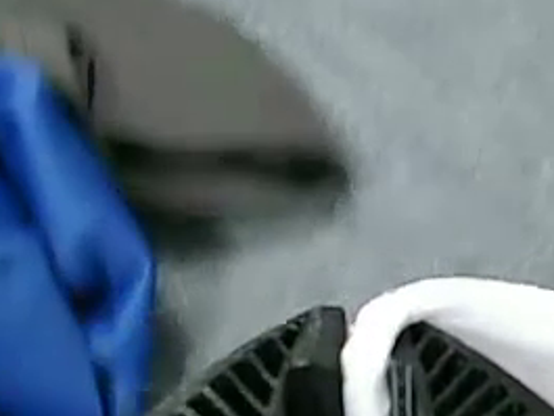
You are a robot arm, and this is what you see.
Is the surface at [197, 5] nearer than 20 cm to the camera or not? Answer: nope
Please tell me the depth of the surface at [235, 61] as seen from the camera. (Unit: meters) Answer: 0.290 m
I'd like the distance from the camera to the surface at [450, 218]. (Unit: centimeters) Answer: 27.3 cm
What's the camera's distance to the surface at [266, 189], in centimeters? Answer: 27.8 cm
